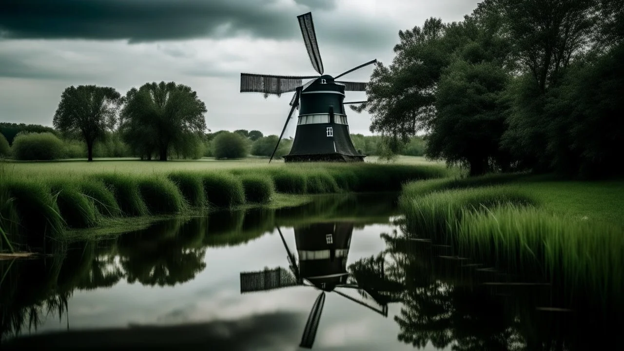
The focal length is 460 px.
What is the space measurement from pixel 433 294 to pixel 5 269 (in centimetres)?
713

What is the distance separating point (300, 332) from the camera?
5.43 metres

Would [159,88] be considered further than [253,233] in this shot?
Yes

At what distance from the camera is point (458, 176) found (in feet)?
97.8

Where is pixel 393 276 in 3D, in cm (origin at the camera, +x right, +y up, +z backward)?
(145, -179, -809)

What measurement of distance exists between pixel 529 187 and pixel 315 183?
44.7 feet

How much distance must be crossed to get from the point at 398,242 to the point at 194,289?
19.6 feet

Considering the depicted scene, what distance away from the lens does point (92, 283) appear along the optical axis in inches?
293

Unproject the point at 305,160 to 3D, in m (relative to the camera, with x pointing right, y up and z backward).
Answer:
(-0.52, 1.18, -36.28)

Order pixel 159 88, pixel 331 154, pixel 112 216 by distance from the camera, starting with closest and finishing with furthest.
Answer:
pixel 112 216 < pixel 331 154 < pixel 159 88

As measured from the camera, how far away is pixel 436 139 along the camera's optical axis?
23531 mm

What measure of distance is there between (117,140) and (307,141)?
35778 millimetres

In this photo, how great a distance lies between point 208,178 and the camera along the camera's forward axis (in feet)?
60.5

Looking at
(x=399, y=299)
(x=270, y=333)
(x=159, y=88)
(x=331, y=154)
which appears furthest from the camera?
(x=159, y=88)

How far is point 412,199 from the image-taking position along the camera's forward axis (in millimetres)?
14625

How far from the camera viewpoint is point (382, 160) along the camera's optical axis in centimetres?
6122

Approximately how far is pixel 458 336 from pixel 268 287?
3.34 m

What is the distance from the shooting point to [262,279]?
8117mm

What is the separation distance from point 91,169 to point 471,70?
1763 centimetres

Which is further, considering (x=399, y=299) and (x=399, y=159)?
(x=399, y=159)

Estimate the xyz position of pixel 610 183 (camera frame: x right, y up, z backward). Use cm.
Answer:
(960, -24, -1466)

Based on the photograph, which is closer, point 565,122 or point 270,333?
point 270,333

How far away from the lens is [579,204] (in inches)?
443
